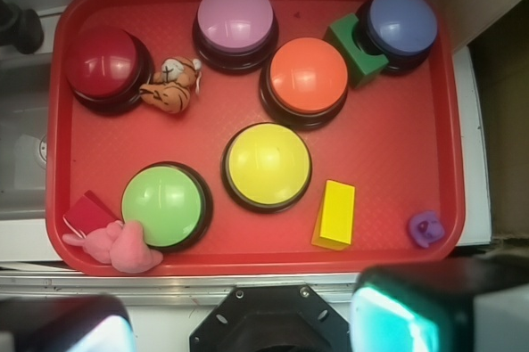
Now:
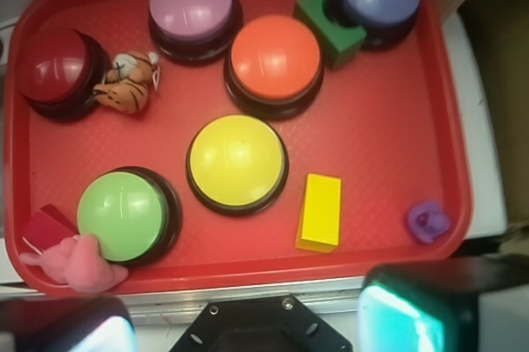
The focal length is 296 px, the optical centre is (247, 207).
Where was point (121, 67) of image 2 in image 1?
[170, 71]
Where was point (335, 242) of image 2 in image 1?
[348, 241]
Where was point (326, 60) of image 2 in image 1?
[351, 80]
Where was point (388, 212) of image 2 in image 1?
[393, 218]
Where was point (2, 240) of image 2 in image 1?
[40, 220]
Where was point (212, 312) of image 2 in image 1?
[238, 296]
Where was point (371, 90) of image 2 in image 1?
[386, 110]
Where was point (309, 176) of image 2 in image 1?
[328, 182]
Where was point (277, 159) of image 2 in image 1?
[305, 166]
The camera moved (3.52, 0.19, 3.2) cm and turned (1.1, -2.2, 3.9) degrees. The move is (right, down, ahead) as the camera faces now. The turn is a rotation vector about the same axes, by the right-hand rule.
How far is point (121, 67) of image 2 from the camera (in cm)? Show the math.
Same point in image 1: (170, 71)
Lens distortion: small
Corrected for the turn = (170, 71) rotated by (-1.1, 2.2, -3.9) degrees = (174, 84)
Disparity in x = 174 - 121 = 53 px
Pixels from centre = 174 - 247 = -73 px
Depth = (focal length · move right - pixels from centre · move ahead) / disparity = (296 · 3.52 - (-73) · 3.2) / 53 = (1041.92 - (-233.6)) / 53 = 1275.52 / 53 = 24.1 cm
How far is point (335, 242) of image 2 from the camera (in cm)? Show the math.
Same point in image 1: (348, 241)
Lens distortion: small
Corrected for the turn = (348, 241) rotated by (-1.1, 2.2, -3.9) degrees = (363, 240)
Disparity in x = 363 - 335 = 28 px
Pixels from centre = 363 - 247 = 116 px
Depth = (focal length · move right - pixels from centre · move ahead) / disparity = (296 · 3.52 - 116 · 3.2) / 28 = (1041.92 - 371.2) / 28 = 670.72 / 28 = 24.0 cm
